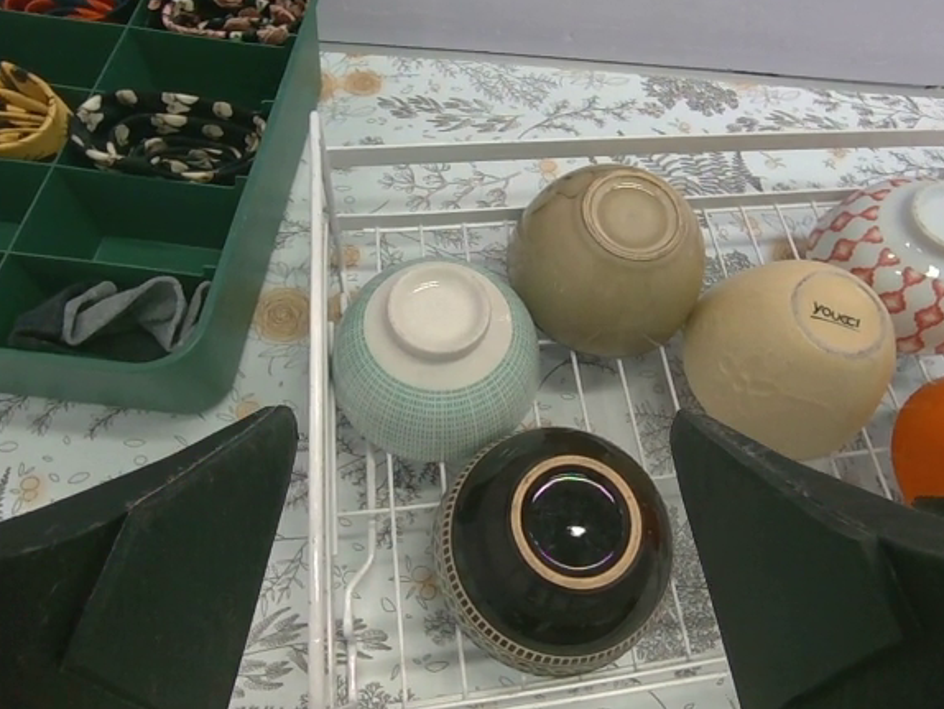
Input: Is the dark bowl at pixel <551, 537> right of the gripper or left of it?
Output: right
Input: from the fingertips, is the red-patterned white bowl at pixel <931, 242> under 230 mm away
Output: No
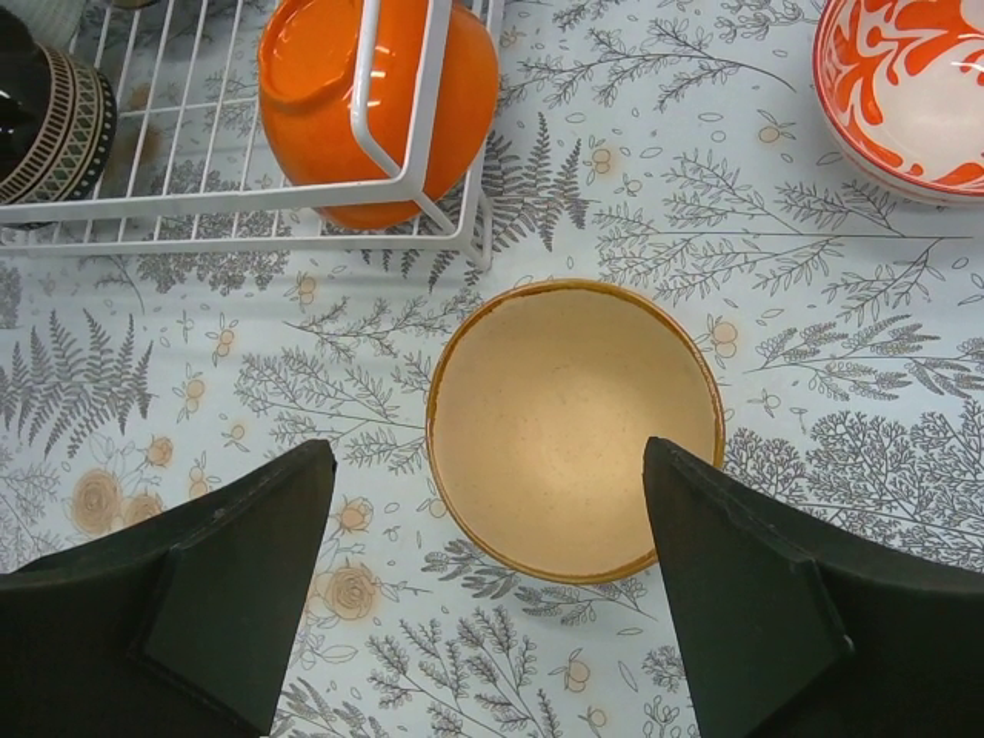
Input: Is the tan bowl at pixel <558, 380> right of the gripper or left of it?
Output: right
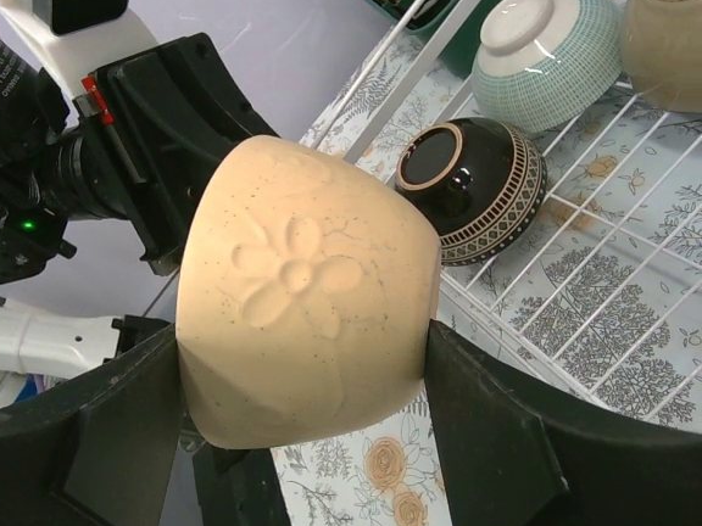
Input: Is the dark brown bowl at pixel <471, 173> right of the gripper or left of it?
Output: right
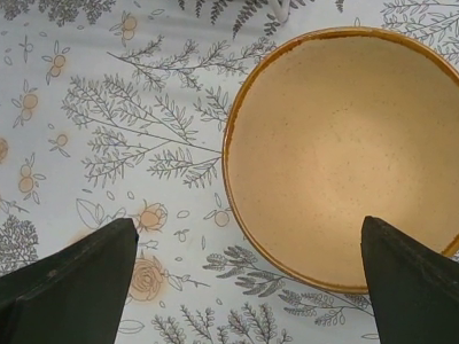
Input: Is the tan bowl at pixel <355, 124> right of the gripper or left of it?
Output: right
